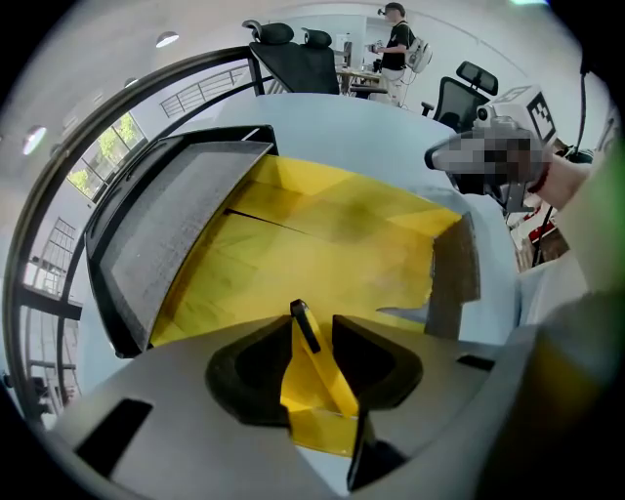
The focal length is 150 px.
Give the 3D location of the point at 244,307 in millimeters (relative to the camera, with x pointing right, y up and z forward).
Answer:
(-59, -54, 117)

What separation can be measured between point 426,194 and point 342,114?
0.987 feet

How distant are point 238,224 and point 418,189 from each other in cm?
25.0

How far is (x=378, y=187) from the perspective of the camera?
0.401 ft

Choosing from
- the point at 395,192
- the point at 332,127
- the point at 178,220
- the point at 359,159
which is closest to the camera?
the point at 178,220

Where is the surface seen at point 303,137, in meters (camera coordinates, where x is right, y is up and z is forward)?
(-0.017, 0.208, 0.245)

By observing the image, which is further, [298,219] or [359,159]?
[359,159]

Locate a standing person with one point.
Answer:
[396,38]

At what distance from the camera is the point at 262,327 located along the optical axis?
0.080 metres

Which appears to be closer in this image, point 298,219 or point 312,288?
point 312,288

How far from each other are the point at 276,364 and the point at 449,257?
163 millimetres

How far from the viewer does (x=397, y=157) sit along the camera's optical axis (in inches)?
8.61

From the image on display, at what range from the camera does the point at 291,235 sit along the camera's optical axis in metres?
0.143

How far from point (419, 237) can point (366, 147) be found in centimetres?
19.2

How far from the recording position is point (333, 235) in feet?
0.466

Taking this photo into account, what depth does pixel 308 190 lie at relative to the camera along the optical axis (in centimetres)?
15.8

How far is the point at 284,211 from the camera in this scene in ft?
0.509

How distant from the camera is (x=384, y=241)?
0.452 ft
